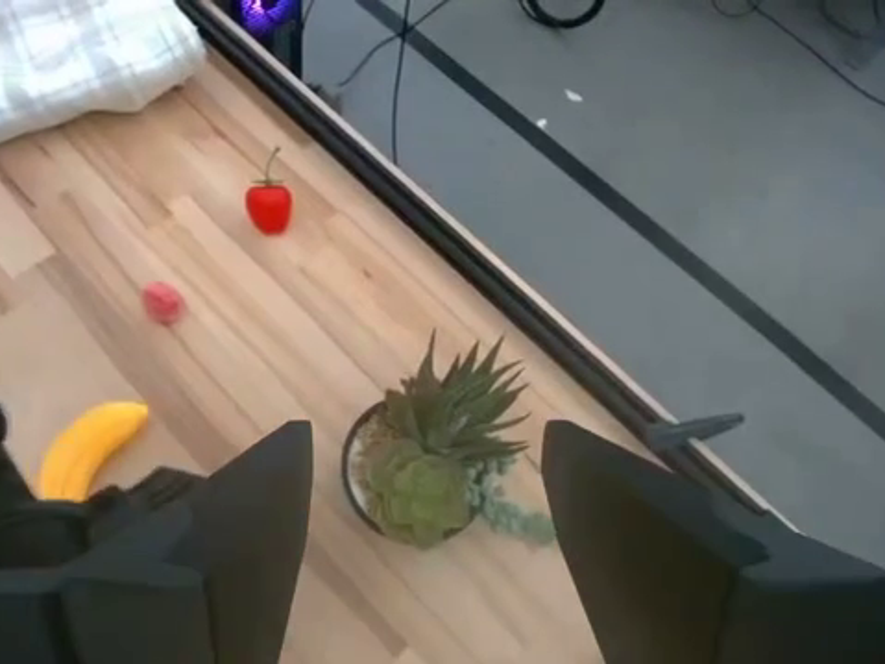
Given the banana at (x=89, y=448) and the potted plant at (x=431, y=463), the closer one to the gripper is the potted plant.
